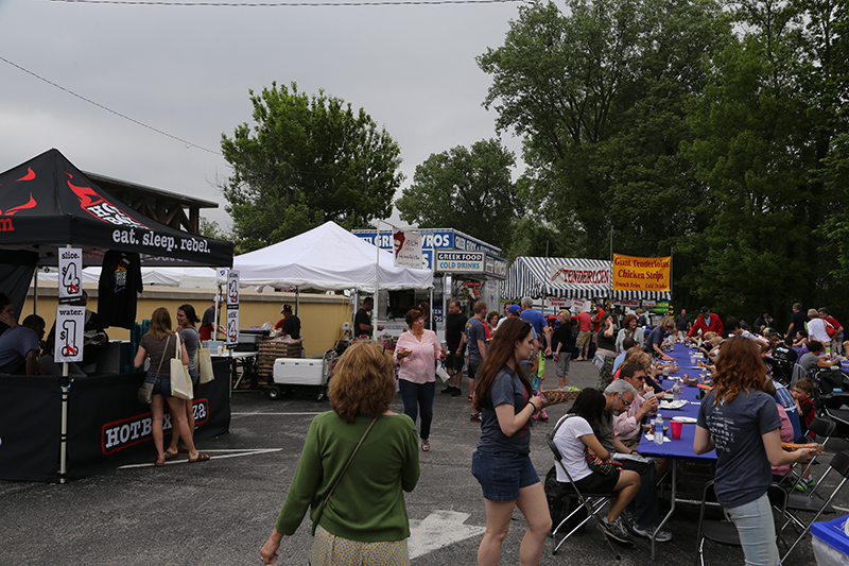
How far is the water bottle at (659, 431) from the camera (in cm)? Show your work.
Edges: (658, 414), (658, 444)
True size ≈ 24.7 cm
Size in the image = 444 − 414 = 30 px
Focal length ≈ 630 px
Distance = focal length × true size / size in the image = 630 × 24.7 / 30 = 518.7 cm
